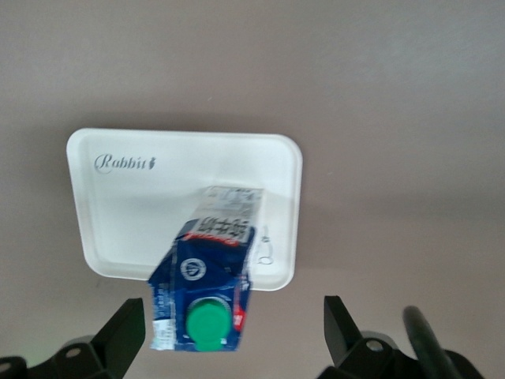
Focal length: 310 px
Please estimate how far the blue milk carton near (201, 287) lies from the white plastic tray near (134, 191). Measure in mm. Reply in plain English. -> Between the blue milk carton near (201, 287) and the white plastic tray near (134, 191), the distance is 243 millimeters.
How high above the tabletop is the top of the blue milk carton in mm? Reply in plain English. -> The top of the blue milk carton is 211 millimeters above the tabletop.
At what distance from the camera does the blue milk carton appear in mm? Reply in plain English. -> The camera's distance to the blue milk carton comes out to 218 millimeters.
